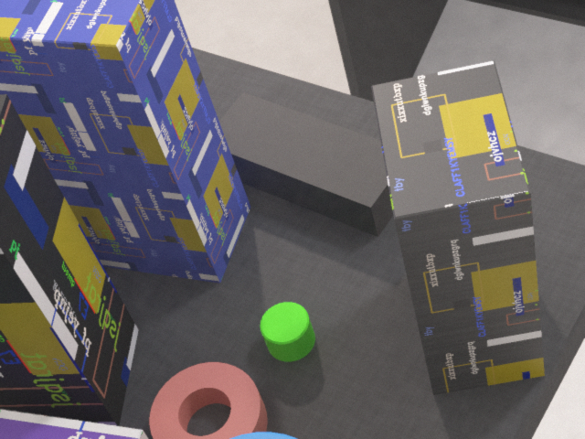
range to the box at (462,225) (cm) = 57
distance camera to the surface at (278,62) (cm) = 186
the box at (462,225) to the cylinder at (287,331) dist (cm) = 18
distance camera to the cylinder at (287,331) (cm) = 71
camera range to the surface at (102,103) (cm) = 65
